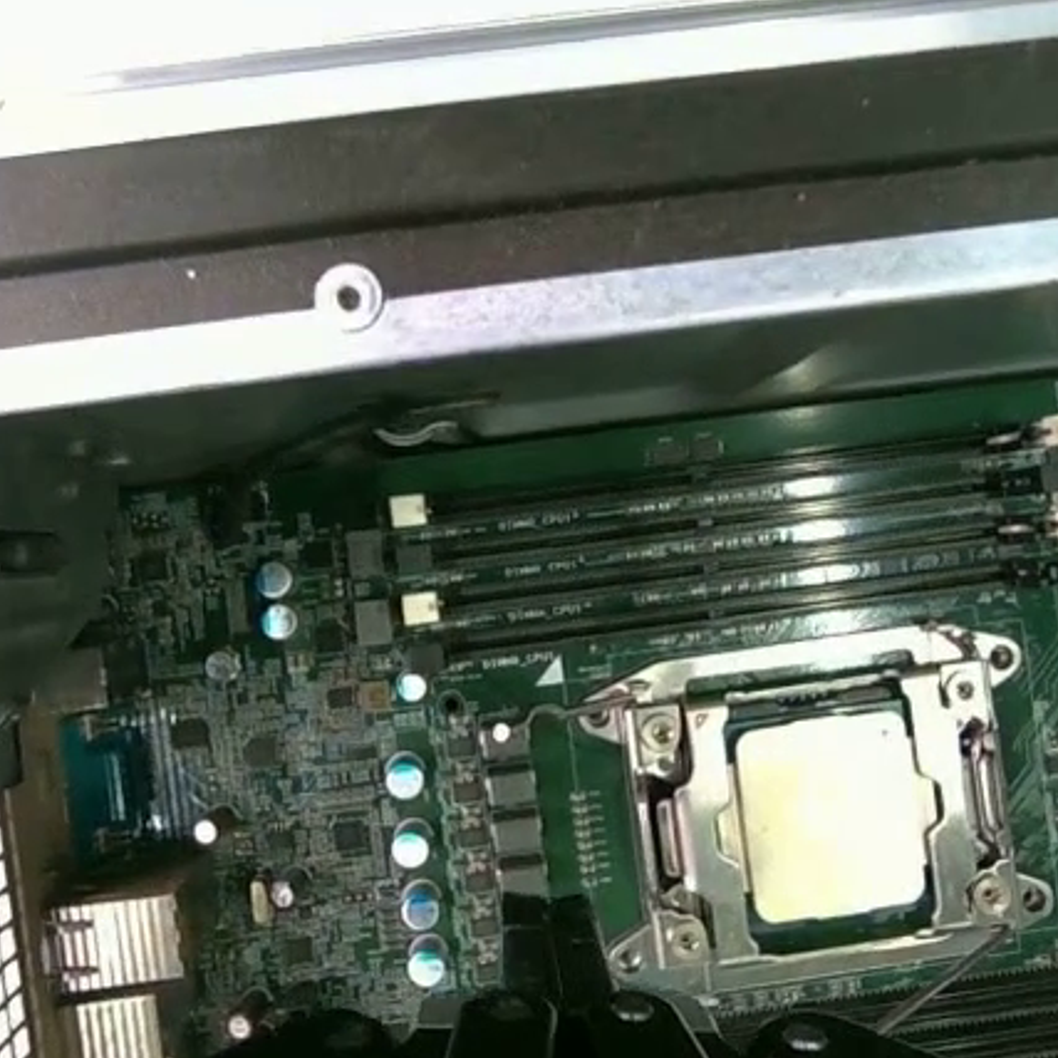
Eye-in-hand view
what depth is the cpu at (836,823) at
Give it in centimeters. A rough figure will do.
It's about 21 cm away.
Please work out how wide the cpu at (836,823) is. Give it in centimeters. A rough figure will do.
It measures about 4 cm.
